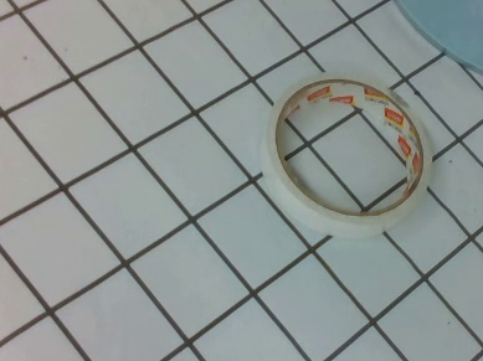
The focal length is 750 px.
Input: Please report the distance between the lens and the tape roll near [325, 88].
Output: approx. 420 mm
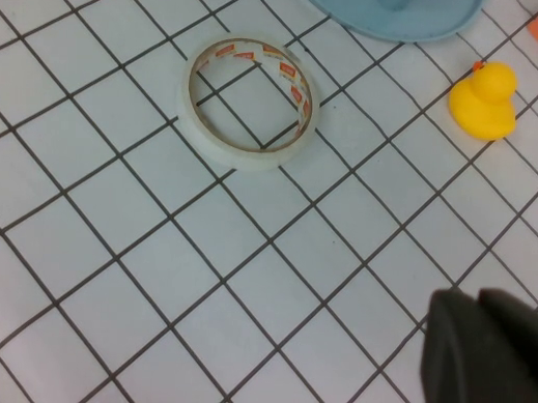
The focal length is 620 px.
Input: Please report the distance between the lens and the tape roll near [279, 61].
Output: approx. 423 mm
